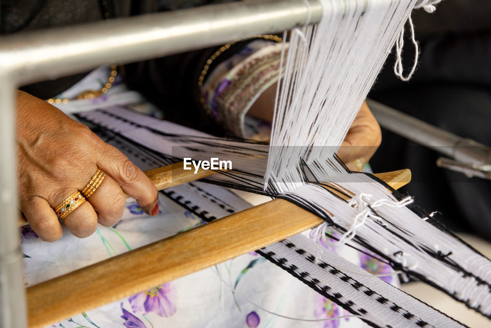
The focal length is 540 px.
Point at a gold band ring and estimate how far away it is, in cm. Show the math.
Pixel: (70, 204)
Opposite edges: (57, 214), (82, 194)
Apparent size = sqrt((82 - 57)^2 + (214 - 194)^2) = 32 px
Actual size: about 2.1 cm
Distance from the camera = focal length * actual size / apparent size = 540 * 2.1 / 32 = 35.4 cm
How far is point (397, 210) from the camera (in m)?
0.328
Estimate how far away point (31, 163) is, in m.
0.366
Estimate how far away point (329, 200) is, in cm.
33.5
